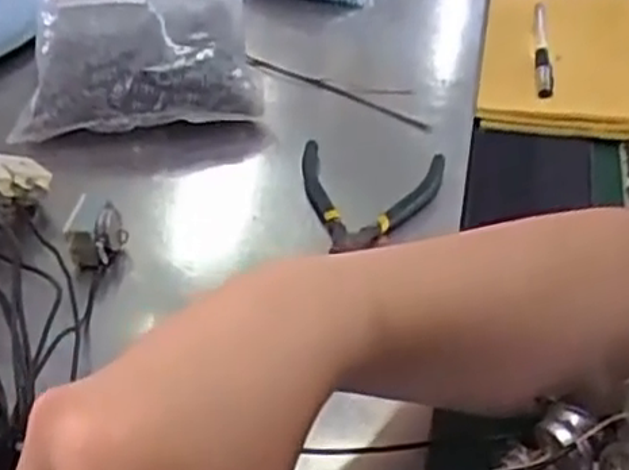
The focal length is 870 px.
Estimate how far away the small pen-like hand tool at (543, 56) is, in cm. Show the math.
Edges: (536, 4), (546, 98)
True size parallel to the image plane ≈ 7.5 cm
Apparent size = √((546 - 536)² + (98 - 4)²) = 95 px
Depth = focal length · true size / apparent size = 870 · 7.5 / 95 = 68.7 cm
